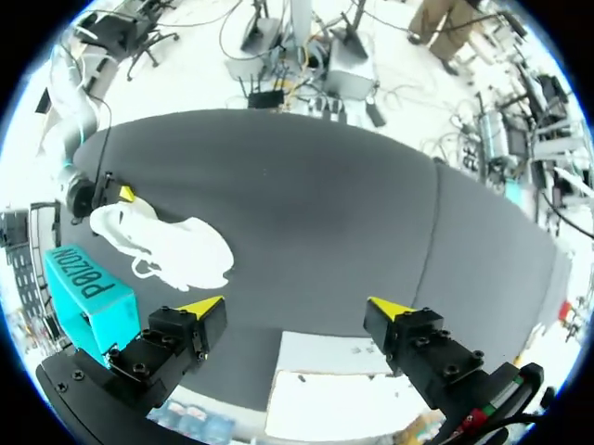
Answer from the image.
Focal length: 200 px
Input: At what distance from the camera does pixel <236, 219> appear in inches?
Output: approximately 12.2 in
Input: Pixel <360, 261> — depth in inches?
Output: approximately 12.3 in
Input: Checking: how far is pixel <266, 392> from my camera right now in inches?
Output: approximately 13.4 in
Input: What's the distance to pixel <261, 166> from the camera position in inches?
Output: approximately 11.9 in
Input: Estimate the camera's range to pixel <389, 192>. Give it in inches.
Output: approximately 12.0 in
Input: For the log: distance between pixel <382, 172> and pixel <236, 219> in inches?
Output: approximately 10.1 in
